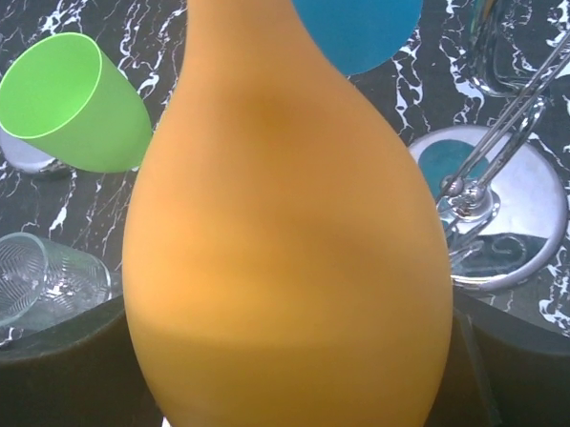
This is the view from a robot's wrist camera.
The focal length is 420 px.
How far away from the viewer does point column 406, row 251 sit? I need it in inches. -> about 3 inches
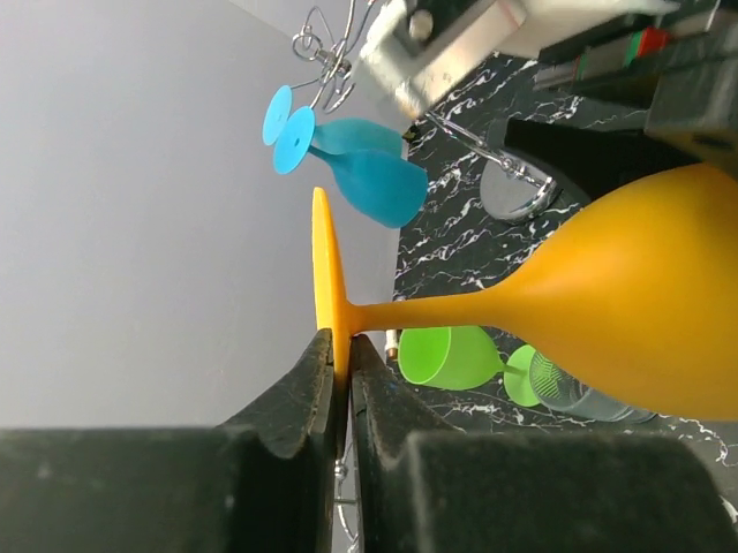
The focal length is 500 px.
How far away from the viewer does point column 514, row 368 sit? I need it in inches. -> about 24 inches
